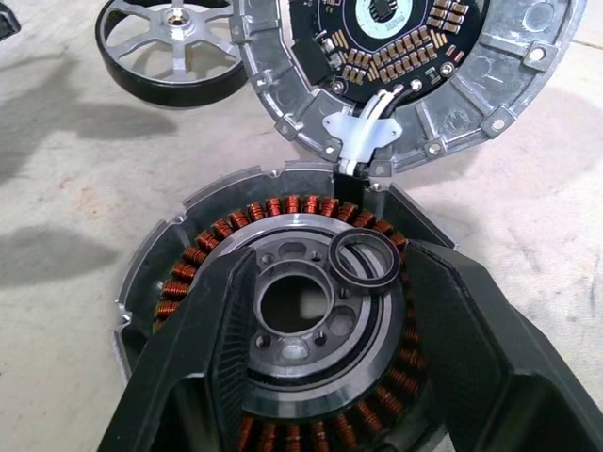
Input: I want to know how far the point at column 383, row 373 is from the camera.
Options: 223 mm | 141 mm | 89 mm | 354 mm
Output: 89 mm
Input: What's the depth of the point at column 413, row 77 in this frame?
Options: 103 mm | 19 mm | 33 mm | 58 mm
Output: 103 mm
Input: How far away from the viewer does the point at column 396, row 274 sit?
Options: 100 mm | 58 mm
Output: 100 mm
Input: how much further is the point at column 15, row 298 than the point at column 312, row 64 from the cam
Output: 25 mm
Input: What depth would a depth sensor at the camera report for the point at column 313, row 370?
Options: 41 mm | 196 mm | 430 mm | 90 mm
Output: 90 mm
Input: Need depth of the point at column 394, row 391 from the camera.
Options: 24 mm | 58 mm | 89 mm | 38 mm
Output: 89 mm
